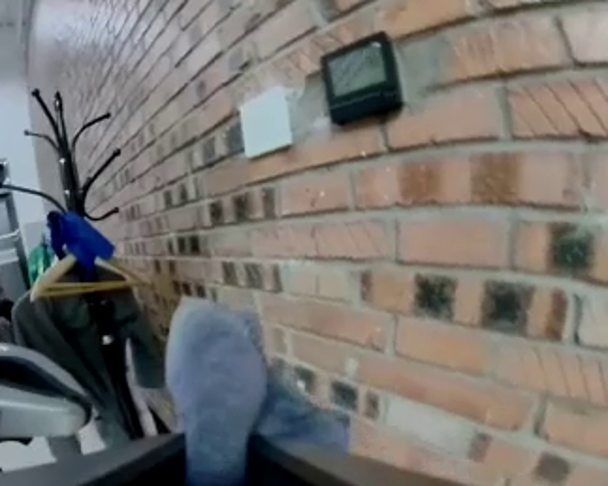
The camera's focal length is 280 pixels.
Between the spot at 339,251 and the spot at 241,434, the lens is nearest to the spot at 241,434.
The distance from the camera to the spot at 454,125 is 0.29 m.
Looking at the spot at 332,236 and the spot at 145,144, what sits nearer the lens is the spot at 332,236.
The spot at 332,236 and the spot at 454,125 sit about 0.19 m from each other.
The spot at 134,176 appears at a camera distance of 0.78 m.
